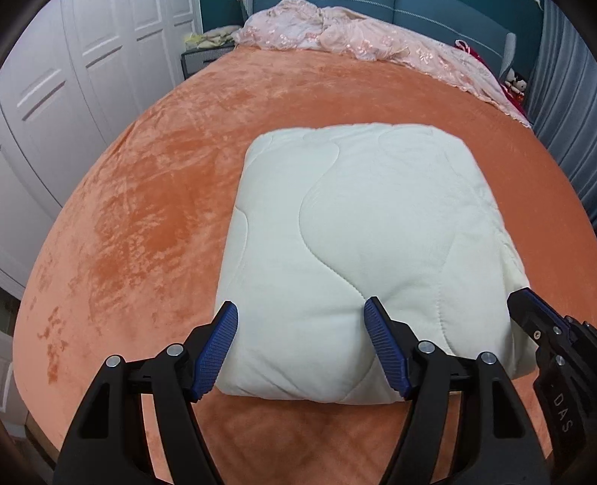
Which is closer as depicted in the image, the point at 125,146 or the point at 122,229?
the point at 122,229

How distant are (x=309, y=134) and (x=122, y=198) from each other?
30.8 centimetres

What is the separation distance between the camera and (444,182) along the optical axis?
0.159 meters

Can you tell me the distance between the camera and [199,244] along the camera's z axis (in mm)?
257

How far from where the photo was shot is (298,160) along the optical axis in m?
0.189

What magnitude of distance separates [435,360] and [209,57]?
1755mm

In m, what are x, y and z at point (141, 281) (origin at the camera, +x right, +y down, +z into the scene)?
(-0.186, 0.046, 0.226)

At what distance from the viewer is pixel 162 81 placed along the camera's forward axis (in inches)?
41.03

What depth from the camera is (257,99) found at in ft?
1.522

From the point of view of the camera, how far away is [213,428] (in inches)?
6.00

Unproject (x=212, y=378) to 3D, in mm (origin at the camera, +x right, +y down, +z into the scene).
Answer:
(-33, 53, 75)

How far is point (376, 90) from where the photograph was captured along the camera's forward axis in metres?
0.540

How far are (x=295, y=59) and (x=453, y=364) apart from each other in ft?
3.237

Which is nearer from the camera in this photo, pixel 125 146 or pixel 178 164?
pixel 178 164

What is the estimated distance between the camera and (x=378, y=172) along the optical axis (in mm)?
165

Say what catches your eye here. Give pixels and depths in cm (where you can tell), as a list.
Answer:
- cream quilted blanket (360, 237): 13.8 cm
- pink lace cloth (360, 41)
- orange bed cover (149, 192): 29.8 cm

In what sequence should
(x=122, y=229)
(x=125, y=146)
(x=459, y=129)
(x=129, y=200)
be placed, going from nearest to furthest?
(x=122, y=229) < (x=129, y=200) < (x=125, y=146) < (x=459, y=129)
